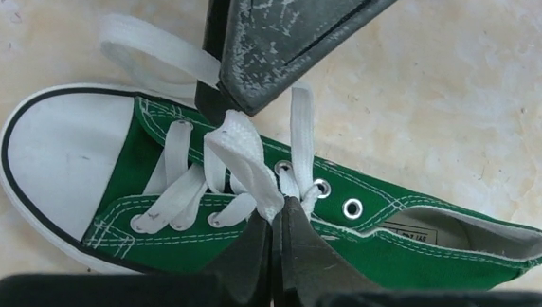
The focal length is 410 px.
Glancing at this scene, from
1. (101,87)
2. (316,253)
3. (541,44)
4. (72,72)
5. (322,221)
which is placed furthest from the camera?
(541,44)

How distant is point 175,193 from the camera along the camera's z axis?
17.4cm

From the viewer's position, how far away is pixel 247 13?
0.10m

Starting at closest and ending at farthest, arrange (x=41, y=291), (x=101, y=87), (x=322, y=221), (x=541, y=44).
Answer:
(x=41, y=291) → (x=322, y=221) → (x=101, y=87) → (x=541, y=44)

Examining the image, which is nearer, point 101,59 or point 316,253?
point 316,253

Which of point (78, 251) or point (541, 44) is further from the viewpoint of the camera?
point (541, 44)

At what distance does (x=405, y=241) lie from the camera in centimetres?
19.4

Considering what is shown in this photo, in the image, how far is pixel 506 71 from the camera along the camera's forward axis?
0.999ft

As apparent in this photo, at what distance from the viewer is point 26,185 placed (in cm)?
18.1

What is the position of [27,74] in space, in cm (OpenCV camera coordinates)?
(-13.6, -4.4, 22.9)

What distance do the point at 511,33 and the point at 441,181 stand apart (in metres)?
0.14

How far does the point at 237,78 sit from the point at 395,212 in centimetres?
12.0

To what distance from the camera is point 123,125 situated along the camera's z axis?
0.19m

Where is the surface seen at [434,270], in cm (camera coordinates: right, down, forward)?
(7.8, 5.6, 19.4)

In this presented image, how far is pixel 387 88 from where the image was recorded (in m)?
0.28

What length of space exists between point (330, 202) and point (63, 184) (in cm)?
11.7

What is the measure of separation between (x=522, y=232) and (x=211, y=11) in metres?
0.17

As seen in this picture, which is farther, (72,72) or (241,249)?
(72,72)

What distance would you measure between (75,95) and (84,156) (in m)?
0.03

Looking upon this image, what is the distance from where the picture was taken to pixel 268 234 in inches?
4.26

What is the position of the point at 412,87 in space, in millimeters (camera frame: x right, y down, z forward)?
(98, -46, 282)

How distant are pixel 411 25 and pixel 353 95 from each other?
0.08 metres

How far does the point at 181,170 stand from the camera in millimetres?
180
